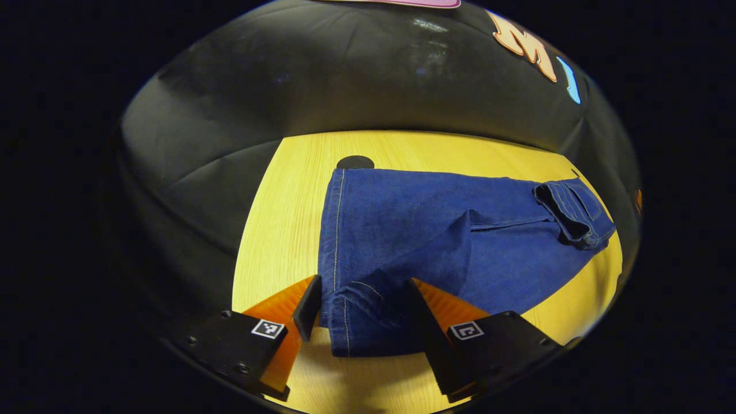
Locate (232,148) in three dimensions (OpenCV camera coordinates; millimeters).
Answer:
(-287, -149, 290)

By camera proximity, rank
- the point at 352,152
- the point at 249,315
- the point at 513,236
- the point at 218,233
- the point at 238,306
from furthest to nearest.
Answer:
1. the point at 218,233
2. the point at 352,152
3. the point at 513,236
4. the point at 238,306
5. the point at 249,315

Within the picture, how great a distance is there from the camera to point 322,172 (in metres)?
0.252

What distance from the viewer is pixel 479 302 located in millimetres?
125

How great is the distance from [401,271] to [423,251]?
0.031 m

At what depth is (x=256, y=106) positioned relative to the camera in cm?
23.3

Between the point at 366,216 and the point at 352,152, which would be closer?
the point at 366,216

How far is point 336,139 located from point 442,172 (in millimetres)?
200

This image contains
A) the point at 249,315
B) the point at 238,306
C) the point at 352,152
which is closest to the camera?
the point at 249,315

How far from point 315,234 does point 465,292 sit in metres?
0.159

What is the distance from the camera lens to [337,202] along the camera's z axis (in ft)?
0.679

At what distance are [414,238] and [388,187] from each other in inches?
3.23

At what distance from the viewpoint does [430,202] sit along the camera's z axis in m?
0.206

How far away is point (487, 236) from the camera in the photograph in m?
0.171

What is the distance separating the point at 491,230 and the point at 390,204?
12.4cm

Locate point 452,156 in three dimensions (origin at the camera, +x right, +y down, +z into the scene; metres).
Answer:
(0.152, -0.111, 0.295)

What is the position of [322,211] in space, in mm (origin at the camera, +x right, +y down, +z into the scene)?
(-50, 1, 199)

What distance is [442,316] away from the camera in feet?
0.268

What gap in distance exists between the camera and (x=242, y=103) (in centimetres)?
21.7

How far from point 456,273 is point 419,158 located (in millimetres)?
214

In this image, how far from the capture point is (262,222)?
0.621 ft

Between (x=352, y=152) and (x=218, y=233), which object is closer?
(x=352, y=152)

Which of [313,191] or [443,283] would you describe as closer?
[443,283]
